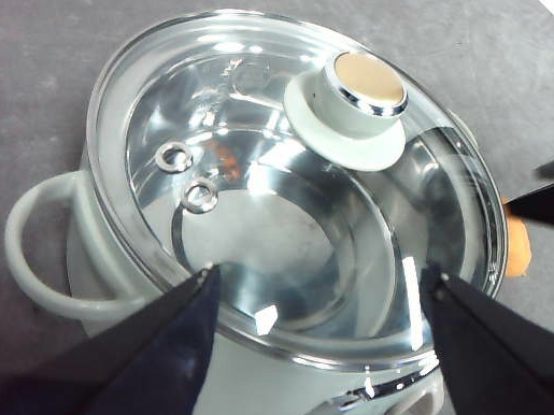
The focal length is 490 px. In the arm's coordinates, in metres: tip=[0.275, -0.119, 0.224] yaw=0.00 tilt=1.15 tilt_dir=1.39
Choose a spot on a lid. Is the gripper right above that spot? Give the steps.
Lid: at (292, 180)
Going straight down, the gripper lands: below the picture
Offset right in the picture ≈ 0.037 m
Offset up in the picture ≈ 0.190 m
Picture right, in the arm's axes = (cos(yaw), sin(yaw)) = (cos(0.00), sin(0.00)) = (1.000, 0.000)
Picture up, in the arm's axes = (-sin(yaw), cos(yaw)) = (0.000, 1.000)
Move = offset right × picture right + offset up × picture up = 0.037 × (1.000, 0.000) + 0.190 × (0.000, 1.000) = (0.037, 0.190) m
New position = tip + move = (0.275, -0.119) + (0.037, 0.190) = (0.312, 0.071) m
Length of the move = √(0.037² + 0.190²) = 0.194 m
Lined up (within 0.02 m)? 0.194 ≥ 0.02, so no
